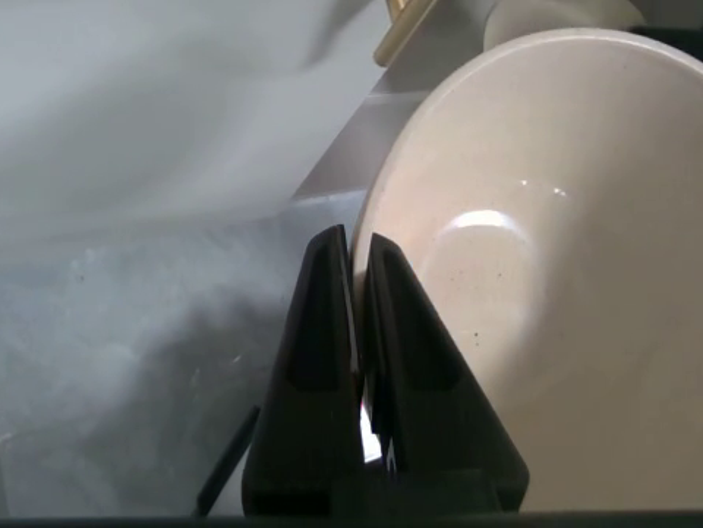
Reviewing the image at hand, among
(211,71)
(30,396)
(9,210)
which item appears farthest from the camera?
(30,396)

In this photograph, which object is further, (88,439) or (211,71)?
(88,439)

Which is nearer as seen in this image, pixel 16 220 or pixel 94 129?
pixel 94 129

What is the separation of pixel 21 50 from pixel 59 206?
0.800ft

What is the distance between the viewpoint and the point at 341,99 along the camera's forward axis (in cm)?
36.3

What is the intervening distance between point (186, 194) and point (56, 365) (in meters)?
0.354

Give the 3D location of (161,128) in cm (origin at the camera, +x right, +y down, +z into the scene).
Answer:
(-13.2, -9.4, 32.4)

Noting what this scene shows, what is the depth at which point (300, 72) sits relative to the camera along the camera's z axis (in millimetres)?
304

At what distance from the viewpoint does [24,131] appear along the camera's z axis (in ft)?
0.909

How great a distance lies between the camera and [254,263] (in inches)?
30.21

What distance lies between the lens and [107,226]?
20.72 inches

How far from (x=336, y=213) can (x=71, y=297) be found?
43.8 centimetres

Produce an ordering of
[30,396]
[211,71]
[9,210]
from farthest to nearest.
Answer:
[30,396] > [9,210] > [211,71]

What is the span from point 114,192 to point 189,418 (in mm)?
405

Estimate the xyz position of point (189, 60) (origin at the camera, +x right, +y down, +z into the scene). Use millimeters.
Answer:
(-88, -110, 255)

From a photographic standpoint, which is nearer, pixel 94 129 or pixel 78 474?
pixel 94 129

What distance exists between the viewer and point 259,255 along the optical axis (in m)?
0.774

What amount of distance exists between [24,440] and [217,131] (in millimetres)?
544

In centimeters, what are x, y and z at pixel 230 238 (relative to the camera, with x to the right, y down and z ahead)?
(-19.5, -4.1, 76.1)

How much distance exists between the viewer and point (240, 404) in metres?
0.731

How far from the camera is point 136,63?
0.244m

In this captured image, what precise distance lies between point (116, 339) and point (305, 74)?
1.743 ft

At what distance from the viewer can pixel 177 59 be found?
25.1 centimetres
